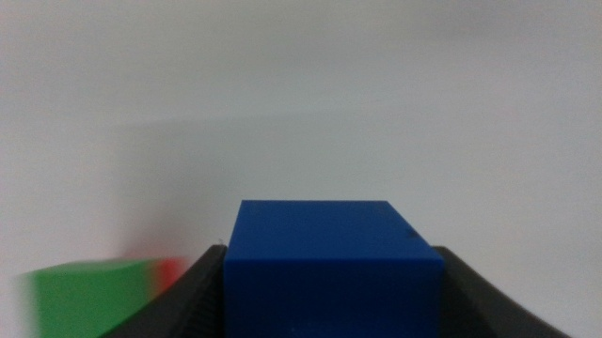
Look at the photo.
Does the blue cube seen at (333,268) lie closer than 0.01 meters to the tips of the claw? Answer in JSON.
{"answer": false}
